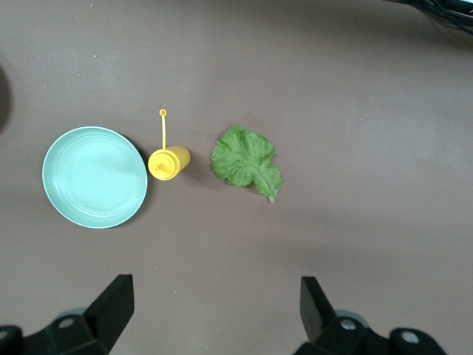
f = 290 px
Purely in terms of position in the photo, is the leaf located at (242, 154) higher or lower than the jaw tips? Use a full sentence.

The leaf located at (242, 154) is higher in the photo.

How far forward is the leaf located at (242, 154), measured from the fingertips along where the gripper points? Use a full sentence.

Looking down the gripper's axis, the fingertips are behind the leaf located at (242, 154) by 15.3 inches.

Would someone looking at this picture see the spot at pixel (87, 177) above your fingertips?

Yes.

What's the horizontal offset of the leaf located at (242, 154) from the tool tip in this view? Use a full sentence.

The left/right displacement of the leaf located at (242, 154) relative to the tool tip is 0.9 inches right.

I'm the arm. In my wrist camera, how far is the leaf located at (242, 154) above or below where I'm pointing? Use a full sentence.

Seen from the wrist camera, the leaf located at (242, 154) sits off the gripper axis vertically, at 2.4 inches up.

